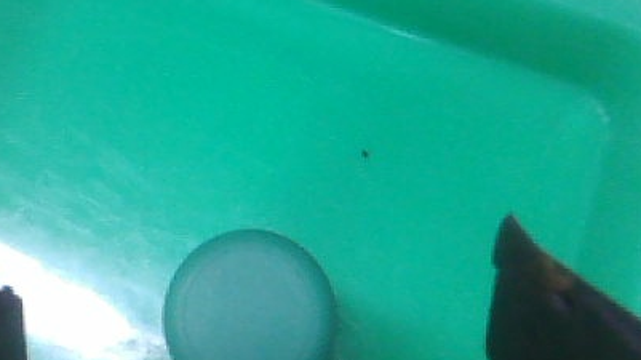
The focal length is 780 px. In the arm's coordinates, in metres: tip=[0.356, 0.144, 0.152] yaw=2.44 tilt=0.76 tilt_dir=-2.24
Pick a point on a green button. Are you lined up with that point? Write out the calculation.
Green button: at (248, 319)
Going straight down, the gripper lands at: (265, 350)
Error right in the image: about -0.003 m
Error up in the image: about 0.007 m
Image right, in the arm's axes = (cos(yaw), sin(yaw)) = (cos(2.44), sin(2.44)) = (-0.764, 0.645)
Image up, in the arm's axes = (-sin(yaw), cos(yaw)) = (-0.645, -0.764)
Move = error right * image right + error up * image up = -0.003 * (-0.764, 0.645) + 0.007 * (-0.645, -0.764) = (-0.002, -0.007) m
Goal = tip + move = (0.356, 0.144) + (-0.002, -0.007) = (0.354, 0.137) m
Length of the move = sqrt((-0.002)^2 + (-0.007)^2) = 0.007 m
Lined up (within 0.02 m)? 0.007 < 0.02, so yes
